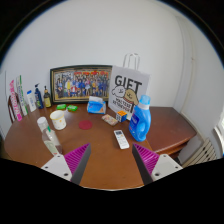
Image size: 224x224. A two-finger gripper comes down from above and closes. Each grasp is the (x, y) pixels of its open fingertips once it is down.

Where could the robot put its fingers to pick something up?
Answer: [[52, 124], [65, 118]]

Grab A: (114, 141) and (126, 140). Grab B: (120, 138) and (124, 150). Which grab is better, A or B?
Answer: A

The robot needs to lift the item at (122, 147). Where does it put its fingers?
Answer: [[112, 140], [127, 138]]

